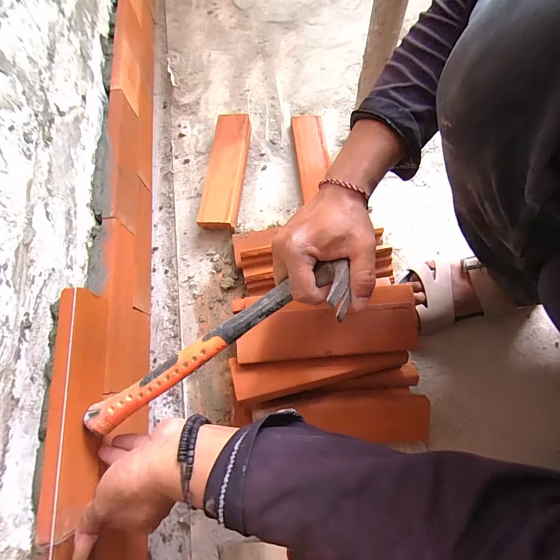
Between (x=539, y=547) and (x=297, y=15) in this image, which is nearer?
(x=539, y=547)

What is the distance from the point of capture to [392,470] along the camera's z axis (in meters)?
0.212

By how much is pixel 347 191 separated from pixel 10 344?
0.332m

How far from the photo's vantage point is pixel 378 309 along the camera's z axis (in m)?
0.394

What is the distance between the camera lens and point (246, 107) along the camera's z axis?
0.615 meters

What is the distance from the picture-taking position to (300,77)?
63.6 cm

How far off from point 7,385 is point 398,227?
554 millimetres

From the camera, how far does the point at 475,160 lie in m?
0.208

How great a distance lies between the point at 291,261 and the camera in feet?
0.895

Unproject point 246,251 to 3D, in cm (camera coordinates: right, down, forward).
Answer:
(-5.2, -4.4, 47.5)

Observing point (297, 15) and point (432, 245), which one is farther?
point (297, 15)

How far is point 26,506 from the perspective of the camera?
268 millimetres

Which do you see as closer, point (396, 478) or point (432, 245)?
point (396, 478)

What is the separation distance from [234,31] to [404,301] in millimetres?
680

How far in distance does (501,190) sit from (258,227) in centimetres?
37.9

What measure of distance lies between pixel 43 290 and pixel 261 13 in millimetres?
724

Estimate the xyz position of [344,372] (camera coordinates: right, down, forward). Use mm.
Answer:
(81, 116, 384)

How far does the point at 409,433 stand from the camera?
0.404 metres

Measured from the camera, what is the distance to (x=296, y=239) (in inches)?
10.73

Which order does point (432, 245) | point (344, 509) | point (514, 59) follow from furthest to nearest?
1. point (432, 245)
2. point (344, 509)
3. point (514, 59)

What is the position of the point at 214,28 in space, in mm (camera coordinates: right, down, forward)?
(-144, -556, 677)

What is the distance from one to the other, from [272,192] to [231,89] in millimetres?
252

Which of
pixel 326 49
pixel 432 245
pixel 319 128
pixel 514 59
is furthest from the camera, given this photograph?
pixel 326 49
